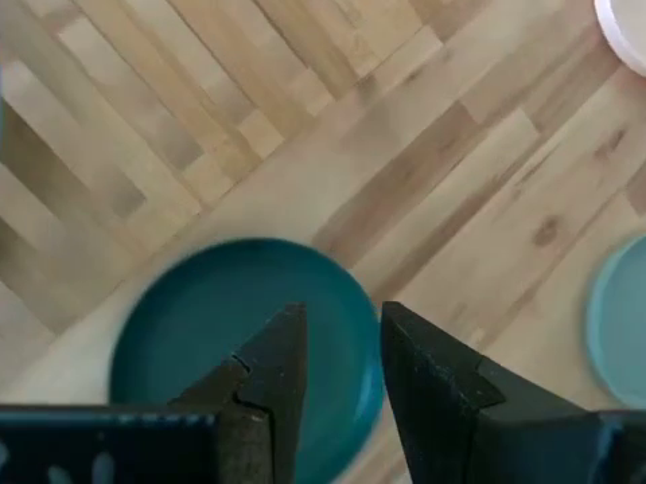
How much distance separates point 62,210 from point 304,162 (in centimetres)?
22.1

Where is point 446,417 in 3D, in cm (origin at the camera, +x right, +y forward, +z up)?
(2.0, 6.9, -2.8)

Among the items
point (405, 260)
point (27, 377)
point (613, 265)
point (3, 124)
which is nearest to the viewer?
point (3, 124)

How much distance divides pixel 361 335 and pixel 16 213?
0.26 meters

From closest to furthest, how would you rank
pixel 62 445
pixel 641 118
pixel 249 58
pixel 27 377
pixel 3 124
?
pixel 62 445
pixel 3 124
pixel 249 58
pixel 27 377
pixel 641 118

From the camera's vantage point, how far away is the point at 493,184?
1.318 ft

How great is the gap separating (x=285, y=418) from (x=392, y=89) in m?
0.35

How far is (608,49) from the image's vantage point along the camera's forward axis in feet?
1.46

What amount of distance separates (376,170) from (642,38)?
0.33 m

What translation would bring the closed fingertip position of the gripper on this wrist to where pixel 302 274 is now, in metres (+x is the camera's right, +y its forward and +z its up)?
(-0.023, 0.222, -0.005)

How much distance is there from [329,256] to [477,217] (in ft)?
0.47

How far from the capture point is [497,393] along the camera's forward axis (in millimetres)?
63

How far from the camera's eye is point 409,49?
14.83 inches

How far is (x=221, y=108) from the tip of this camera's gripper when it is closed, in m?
0.10

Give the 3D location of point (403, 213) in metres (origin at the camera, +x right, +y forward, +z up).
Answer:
(0.068, 0.374, 0.025)

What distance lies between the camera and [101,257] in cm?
15.1

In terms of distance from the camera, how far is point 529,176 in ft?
1.36

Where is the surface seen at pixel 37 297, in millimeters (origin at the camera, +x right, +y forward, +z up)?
(-98, 145, -19)

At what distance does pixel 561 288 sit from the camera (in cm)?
42.5

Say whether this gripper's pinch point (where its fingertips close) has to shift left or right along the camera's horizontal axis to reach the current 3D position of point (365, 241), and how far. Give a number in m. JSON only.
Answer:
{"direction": "right", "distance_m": 0.028}

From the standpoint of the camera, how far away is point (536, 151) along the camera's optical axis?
0.42 metres

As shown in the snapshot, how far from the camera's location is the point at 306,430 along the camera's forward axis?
0.34 meters

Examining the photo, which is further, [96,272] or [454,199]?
[454,199]

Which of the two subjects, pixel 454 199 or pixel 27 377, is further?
pixel 454 199

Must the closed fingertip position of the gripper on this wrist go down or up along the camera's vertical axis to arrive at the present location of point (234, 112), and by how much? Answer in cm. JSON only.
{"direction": "up", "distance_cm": 7.0}

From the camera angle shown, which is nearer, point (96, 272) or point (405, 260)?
point (96, 272)

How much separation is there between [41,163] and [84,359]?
202 millimetres
